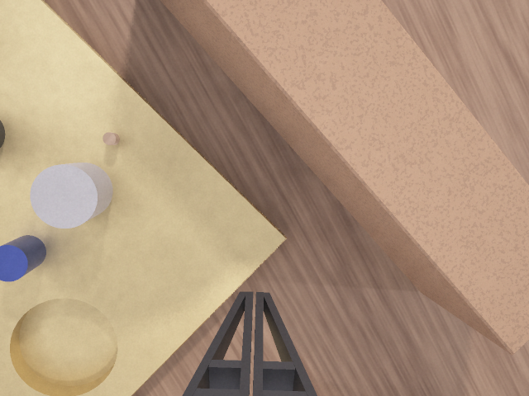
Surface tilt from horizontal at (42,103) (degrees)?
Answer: 0
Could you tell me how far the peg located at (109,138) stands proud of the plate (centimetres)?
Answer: 0.8
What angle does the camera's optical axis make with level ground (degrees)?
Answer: 81
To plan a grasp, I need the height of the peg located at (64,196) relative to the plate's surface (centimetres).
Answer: 2.6
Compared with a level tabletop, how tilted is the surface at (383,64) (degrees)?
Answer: 0
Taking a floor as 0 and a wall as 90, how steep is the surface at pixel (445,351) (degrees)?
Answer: 0
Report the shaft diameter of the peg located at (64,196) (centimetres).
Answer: 2.4
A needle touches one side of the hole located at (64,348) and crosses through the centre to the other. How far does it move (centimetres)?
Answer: 4.5
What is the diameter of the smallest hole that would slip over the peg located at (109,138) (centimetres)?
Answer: 0.5
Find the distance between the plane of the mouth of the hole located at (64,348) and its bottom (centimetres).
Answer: 1.0
